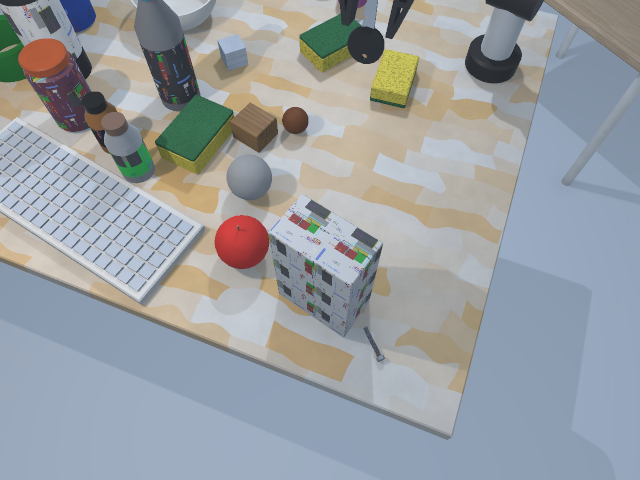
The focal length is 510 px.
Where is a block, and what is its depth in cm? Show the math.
Position in the image: (233, 52)
Edges: (221, 56), (245, 48)
Size in the image = sqrt((245 - 221)^2 + (56 - 48)^2) = 25 px
Physical size ≈ 4.1 cm
Distance = focal length * physical size / size in the image = 510 * 4.1 / 25 = 83.6 cm
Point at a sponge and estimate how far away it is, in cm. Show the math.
Position in the image: (195, 134)
Edges: (173, 162), (219, 104)
Size in the image = sqrt((219 - 173)^2 + (162 - 104)^2) = 74 px
Physical size ≈ 11.0 cm
Distance = focal length * physical size / size in the image = 510 * 11.0 / 74 = 75.8 cm
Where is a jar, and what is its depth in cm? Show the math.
Position in the image: (56, 81)
Edges: (40, 98), (80, 71)
Size in the image = sqrt((80 - 40)^2 + (98 - 71)^2) = 48 px
Physical size ≈ 6.7 cm
Distance = focal length * physical size / size in the image = 510 * 6.7 / 48 = 71.2 cm
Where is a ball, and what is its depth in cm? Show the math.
Position in the image: (249, 177)
Edges: (226, 177), (271, 177)
Size in the image = 271 - 226 = 45 px
Physical size ≈ 6.0 cm
Distance = focal length * physical size / size in the image = 510 * 6.0 / 45 = 68.0 cm
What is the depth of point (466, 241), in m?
0.694
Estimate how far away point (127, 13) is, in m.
0.907
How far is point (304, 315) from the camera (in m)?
0.644
